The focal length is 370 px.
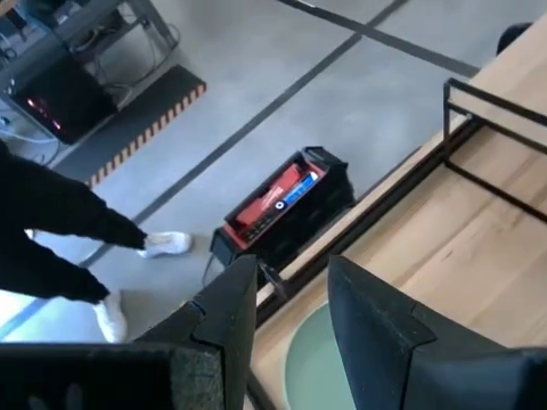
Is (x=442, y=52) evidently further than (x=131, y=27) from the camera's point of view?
No

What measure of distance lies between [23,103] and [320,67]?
77.96 inches

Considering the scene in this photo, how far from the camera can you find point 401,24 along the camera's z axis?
85.07 inches

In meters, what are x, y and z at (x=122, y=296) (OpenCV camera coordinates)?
(-0.764, 0.464, 1.833)

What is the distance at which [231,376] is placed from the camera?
0.063m

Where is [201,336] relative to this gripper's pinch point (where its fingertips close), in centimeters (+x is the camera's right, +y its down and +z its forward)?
(-1.9, 0.2, -5.0)

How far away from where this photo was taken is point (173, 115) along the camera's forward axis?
2477mm

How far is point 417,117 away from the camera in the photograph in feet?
5.802

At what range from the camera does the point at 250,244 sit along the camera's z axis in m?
1.202

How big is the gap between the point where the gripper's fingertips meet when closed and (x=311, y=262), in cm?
46.8

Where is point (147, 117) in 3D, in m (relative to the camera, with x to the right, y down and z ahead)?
(-0.890, -0.614, 2.576)

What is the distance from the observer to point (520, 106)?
1.290 feet

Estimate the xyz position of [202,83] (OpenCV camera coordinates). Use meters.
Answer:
(-0.498, -0.843, 2.553)

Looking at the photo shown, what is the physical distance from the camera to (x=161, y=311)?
1.707 m

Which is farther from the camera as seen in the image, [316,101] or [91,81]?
[91,81]

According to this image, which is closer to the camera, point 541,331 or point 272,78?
point 541,331

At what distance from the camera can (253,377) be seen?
51.8cm

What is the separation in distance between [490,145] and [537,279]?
0.729 feet

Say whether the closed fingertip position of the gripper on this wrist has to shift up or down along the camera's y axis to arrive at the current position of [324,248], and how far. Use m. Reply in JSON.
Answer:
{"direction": "down", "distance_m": 0.048}

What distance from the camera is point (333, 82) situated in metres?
2.101

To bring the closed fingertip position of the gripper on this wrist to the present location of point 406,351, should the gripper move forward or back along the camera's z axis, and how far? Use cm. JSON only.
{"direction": "back", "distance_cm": 4.8}

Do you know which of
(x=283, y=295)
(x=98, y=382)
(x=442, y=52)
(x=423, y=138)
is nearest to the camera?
(x=98, y=382)

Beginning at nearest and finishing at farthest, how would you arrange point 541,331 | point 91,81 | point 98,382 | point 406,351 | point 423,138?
point 98,382 → point 406,351 → point 541,331 → point 423,138 → point 91,81

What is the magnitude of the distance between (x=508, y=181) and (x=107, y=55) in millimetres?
3222

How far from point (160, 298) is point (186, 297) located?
0.151 m

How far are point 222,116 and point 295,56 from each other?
60.8cm

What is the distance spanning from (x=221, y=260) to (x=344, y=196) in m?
0.505
